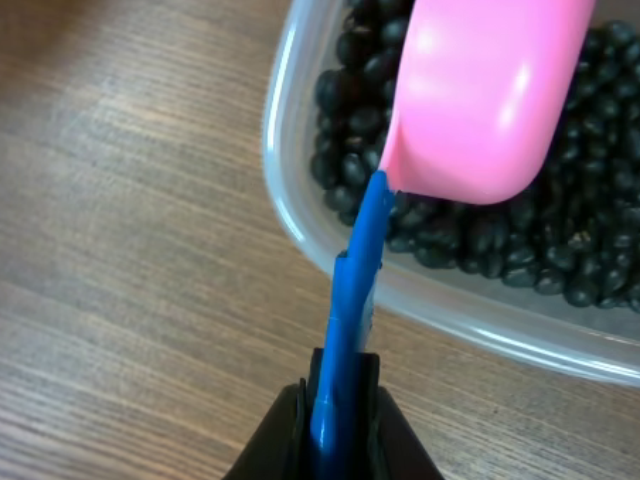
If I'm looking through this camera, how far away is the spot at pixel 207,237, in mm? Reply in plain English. Around 198 mm.
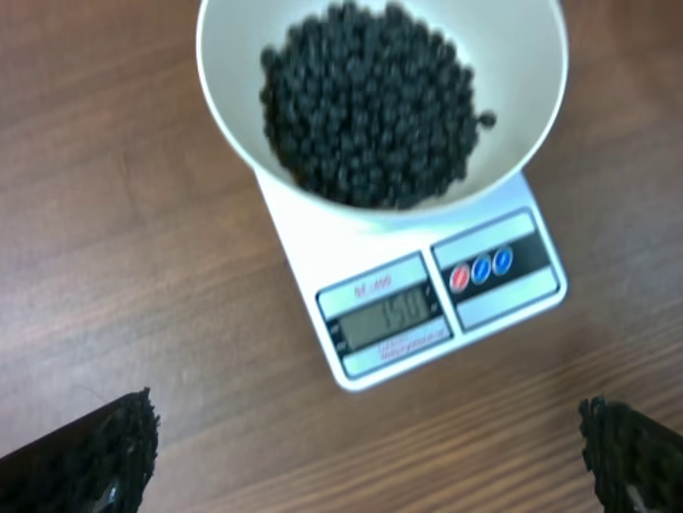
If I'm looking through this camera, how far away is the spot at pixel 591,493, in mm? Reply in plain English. Around 267 mm.
